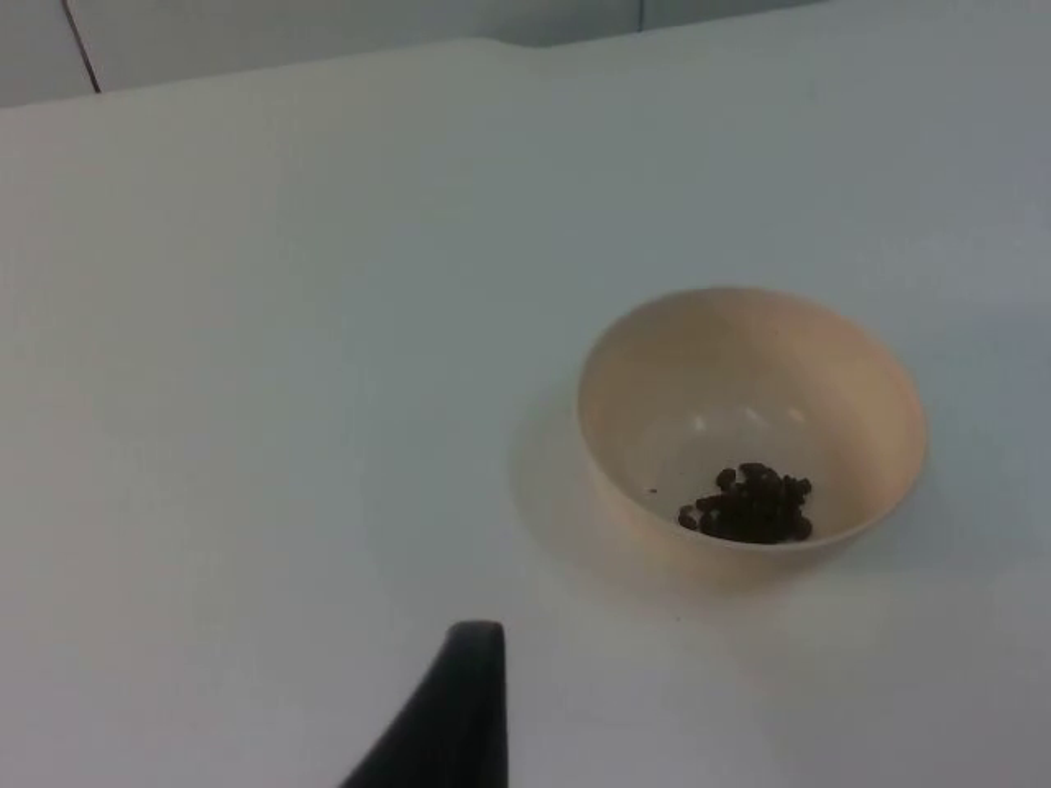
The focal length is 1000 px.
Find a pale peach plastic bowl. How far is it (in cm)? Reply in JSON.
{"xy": [706, 381], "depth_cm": 50.1}
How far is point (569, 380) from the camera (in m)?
0.528
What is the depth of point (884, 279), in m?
0.576
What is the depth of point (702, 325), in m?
0.477
